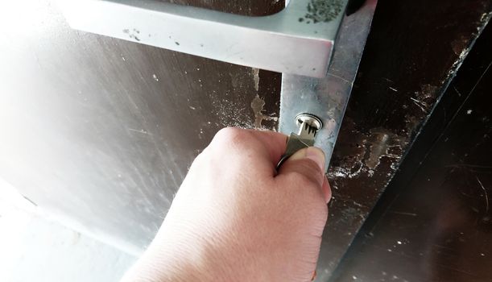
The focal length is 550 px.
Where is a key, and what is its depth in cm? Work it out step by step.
Pixel: (302, 135)
Endpoints: (277, 170), (316, 116)
Apparent size = sqrt((316 - 277)^2 + (170 - 116)^2) = 67 px
Real size ≈ 3.3 cm
Depth = focal length * real size / apparent size = 550 * 3.3 / 67 = 27.1 cm
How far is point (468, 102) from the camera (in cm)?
26.2
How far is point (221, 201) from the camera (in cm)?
24.9
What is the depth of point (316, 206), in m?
0.248
